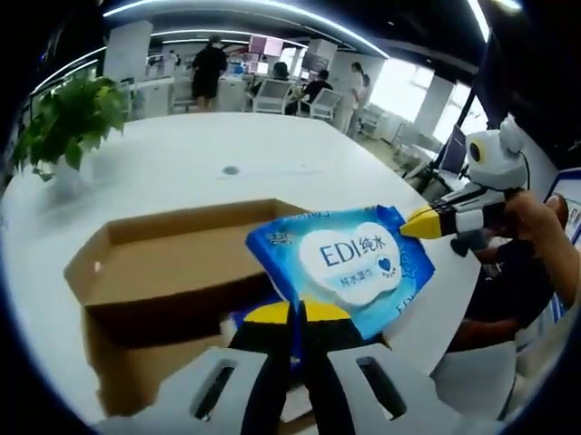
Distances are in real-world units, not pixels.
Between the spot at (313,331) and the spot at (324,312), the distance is 0.020 meters.
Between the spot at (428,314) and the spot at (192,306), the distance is 0.400 meters.
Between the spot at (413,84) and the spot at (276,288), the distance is 5.593 meters.
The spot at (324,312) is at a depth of 0.093 meters.
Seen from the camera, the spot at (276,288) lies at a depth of 0.124 meters.
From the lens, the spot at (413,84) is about 3.382 meters away.
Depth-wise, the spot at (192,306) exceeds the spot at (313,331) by 0.081 meters.
